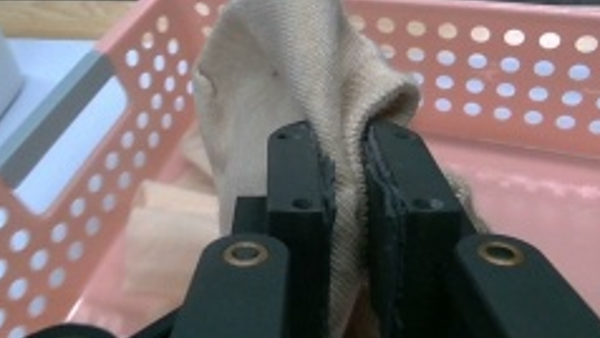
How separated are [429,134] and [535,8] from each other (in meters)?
0.091

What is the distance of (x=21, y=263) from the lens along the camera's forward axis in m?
0.239

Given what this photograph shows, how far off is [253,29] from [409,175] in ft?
0.224

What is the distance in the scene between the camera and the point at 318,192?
0.269 ft

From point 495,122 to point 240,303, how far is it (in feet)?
0.820

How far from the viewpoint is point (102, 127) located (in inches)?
14.08

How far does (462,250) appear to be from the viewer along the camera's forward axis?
72 millimetres

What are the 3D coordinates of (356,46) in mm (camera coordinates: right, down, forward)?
(13, -29, 127)

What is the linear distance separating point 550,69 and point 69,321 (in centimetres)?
25.5

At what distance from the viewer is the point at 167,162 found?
320 mm

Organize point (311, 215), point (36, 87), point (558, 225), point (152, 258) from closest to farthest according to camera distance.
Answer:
1. point (311, 215)
2. point (152, 258)
3. point (558, 225)
4. point (36, 87)

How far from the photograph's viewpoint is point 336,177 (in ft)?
0.314

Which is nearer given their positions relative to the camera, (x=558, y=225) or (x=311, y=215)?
(x=311, y=215)

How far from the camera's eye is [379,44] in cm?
27.5

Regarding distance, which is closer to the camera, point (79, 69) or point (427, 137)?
point (79, 69)

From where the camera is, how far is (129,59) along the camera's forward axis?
283 mm

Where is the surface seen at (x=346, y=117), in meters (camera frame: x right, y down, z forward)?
(0.009, -0.011, 0.112)
